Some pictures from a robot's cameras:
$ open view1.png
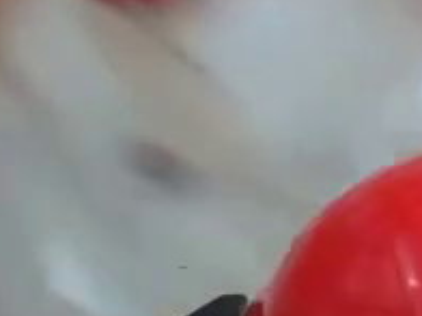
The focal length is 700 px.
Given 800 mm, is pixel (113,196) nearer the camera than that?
Yes
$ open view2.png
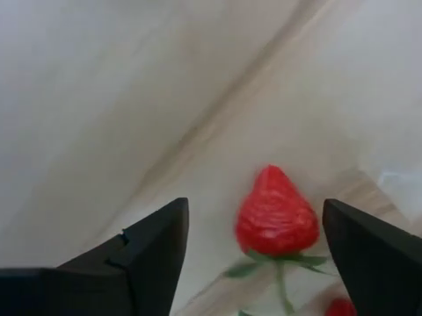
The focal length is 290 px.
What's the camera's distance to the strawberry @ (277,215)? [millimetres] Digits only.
97
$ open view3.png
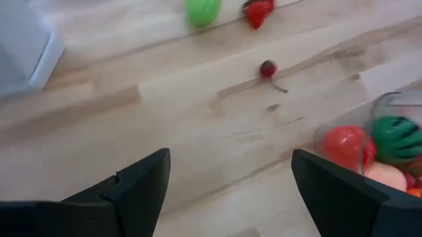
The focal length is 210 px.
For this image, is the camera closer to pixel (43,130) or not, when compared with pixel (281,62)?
Yes
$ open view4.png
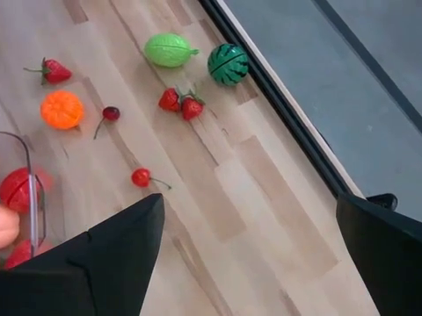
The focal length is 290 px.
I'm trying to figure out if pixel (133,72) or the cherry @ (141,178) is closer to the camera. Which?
cherry @ (141,178)
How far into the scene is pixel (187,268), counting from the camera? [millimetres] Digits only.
380
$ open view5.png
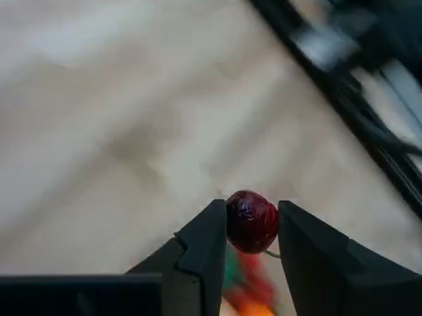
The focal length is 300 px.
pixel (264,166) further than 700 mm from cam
No
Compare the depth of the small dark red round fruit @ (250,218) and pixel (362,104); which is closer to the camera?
small dark red round fruit @ (250,218)
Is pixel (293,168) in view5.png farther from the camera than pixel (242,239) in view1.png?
Yes
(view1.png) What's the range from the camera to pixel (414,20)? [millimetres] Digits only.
313
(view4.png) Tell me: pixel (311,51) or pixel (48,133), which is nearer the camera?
pixel (48,133)
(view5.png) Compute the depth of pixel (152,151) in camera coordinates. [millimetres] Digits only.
323
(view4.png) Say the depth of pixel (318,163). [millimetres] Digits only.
426
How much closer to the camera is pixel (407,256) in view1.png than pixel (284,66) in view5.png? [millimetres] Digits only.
397
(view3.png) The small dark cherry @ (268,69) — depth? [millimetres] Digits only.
289
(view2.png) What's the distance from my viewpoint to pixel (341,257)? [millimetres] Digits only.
89
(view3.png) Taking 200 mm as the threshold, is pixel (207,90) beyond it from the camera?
Yes
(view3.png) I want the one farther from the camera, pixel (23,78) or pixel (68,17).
pixel (68,17)
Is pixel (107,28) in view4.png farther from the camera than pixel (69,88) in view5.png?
Yes
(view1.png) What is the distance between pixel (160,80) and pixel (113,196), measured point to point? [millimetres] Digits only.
65
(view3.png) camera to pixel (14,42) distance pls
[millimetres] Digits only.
207
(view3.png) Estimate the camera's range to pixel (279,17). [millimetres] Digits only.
329
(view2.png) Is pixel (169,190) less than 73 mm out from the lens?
No
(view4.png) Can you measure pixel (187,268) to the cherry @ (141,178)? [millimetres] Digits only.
134
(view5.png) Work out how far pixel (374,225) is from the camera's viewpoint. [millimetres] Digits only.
459
